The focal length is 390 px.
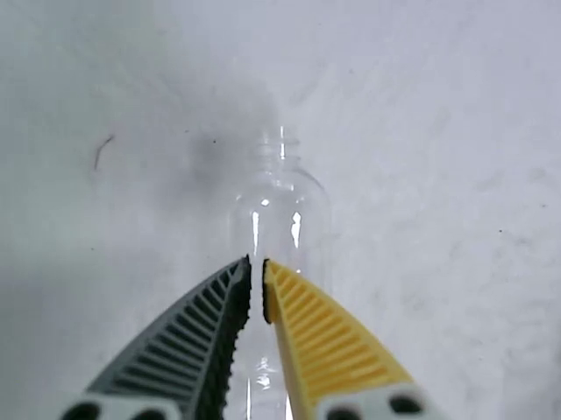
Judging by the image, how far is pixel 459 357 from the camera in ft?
0.599

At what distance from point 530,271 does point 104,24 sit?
0.226m

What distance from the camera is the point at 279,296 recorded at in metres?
0.118

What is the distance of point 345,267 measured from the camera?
0.180m

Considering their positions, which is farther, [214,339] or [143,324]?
[143,324]

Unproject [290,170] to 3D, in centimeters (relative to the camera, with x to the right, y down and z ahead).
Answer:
(0.4, -1.9, 18.0)

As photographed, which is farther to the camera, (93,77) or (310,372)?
(93,77)

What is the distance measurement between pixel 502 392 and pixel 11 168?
0.241 metres

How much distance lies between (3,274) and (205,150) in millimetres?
100

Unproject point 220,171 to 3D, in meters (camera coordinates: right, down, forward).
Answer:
(-0.027, -0.018, 0.177)

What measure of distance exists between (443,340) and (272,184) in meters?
0.106

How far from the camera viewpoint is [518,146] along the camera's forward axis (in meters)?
0.190

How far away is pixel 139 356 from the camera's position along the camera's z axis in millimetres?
88

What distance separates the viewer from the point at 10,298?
16.7 centimetres

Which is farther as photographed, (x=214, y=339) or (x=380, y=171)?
(x=380, y=171)

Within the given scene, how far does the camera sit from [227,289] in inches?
4.56

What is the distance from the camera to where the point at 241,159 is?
178 millimetres
